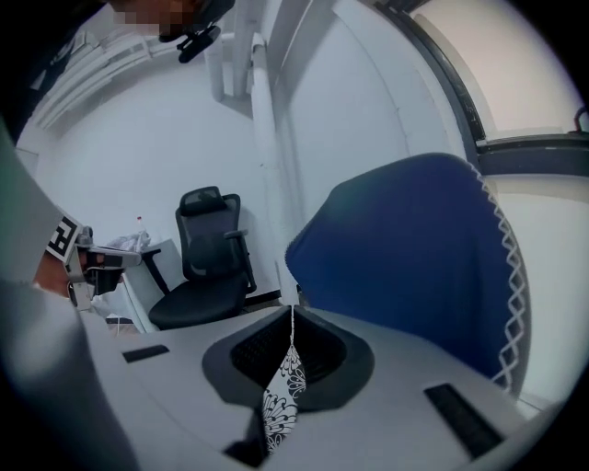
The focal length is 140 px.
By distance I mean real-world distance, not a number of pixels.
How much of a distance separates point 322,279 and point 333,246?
93 mm

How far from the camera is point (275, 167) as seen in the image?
633mm

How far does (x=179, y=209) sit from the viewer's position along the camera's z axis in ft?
2.642

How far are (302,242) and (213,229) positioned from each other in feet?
2.497

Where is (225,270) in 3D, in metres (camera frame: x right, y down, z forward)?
(-0.459, 0.234, 0.855)

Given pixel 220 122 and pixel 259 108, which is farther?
pixel 220 122

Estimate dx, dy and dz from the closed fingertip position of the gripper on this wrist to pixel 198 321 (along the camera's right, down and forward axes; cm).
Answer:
(-37.9, 29.0, 33.1)

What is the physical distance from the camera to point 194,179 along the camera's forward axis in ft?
2.901

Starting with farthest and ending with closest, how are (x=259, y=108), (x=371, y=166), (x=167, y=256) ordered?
(x=167, y=256)
(x=259, y=108)
(x=371, y=166)

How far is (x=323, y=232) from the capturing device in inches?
11.84

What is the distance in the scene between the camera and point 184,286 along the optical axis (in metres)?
0.704

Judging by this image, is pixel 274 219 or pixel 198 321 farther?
pixel 274 219

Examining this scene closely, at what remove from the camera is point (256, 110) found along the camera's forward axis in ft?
1.891

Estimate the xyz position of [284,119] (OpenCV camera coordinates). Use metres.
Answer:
(-0.067, -0.783, 0.770)

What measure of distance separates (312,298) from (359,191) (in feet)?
0.988

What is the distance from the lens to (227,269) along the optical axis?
859 mm

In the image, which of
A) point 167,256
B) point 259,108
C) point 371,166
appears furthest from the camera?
point 167,256

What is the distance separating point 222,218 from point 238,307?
61.3 cm

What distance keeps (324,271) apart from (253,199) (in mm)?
914

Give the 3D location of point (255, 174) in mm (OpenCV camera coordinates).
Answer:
(-313, -488, 1027)

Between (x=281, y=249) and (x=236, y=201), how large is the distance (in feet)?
1.633

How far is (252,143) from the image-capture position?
990 mm

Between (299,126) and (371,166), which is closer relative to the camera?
(371,166)

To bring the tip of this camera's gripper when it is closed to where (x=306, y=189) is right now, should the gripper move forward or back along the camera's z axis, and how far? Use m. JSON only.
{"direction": "forward", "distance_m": 0.630}

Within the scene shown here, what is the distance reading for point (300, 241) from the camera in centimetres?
36.4

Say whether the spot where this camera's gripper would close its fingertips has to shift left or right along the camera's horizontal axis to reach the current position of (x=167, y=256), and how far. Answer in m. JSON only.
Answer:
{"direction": "left", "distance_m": 0.901}

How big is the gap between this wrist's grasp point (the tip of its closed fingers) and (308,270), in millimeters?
253
